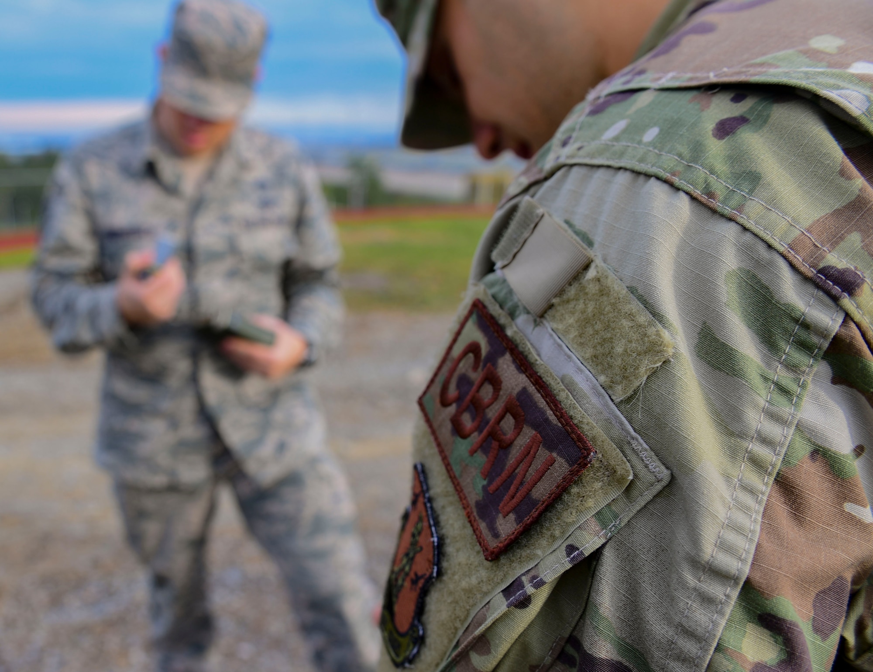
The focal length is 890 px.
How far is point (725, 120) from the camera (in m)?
0.74
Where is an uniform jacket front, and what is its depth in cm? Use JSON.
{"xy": [224, 277], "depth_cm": 168.2}
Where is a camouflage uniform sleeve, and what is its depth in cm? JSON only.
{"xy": [315, 268], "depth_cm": 182.2}
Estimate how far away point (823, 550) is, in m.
0.71
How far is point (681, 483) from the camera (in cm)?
70.8
